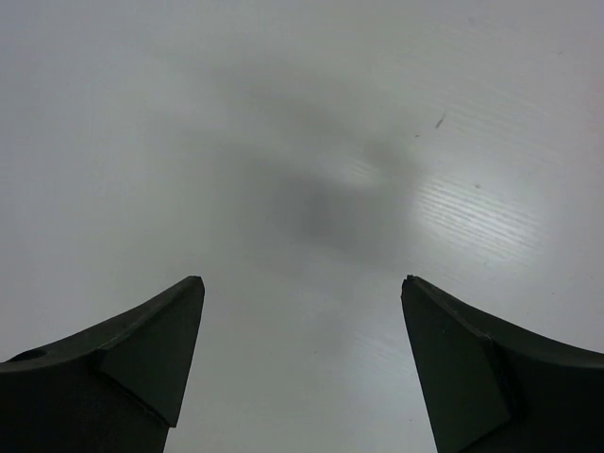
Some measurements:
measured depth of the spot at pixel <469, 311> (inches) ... 4.0
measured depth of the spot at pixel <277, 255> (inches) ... 12.8
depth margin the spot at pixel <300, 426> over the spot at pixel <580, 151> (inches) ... 3.3
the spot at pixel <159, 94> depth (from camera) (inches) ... 12.7
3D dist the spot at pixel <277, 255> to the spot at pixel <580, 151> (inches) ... 9.7
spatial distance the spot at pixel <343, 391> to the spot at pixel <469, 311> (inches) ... 10.5
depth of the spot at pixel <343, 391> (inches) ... 13.3
